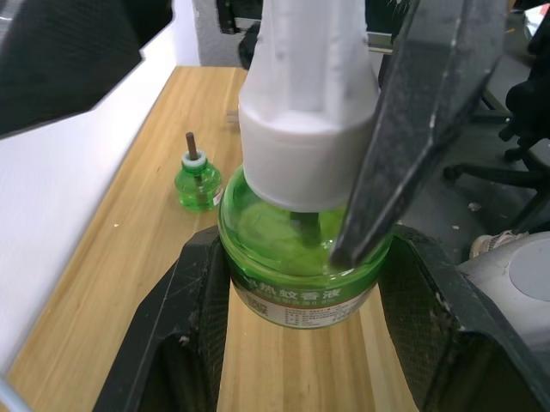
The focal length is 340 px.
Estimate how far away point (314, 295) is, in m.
0.071
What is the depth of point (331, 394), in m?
0.256
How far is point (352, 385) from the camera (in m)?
0.259
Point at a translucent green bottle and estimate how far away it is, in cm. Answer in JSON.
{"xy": [285, 279], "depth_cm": 7.0}
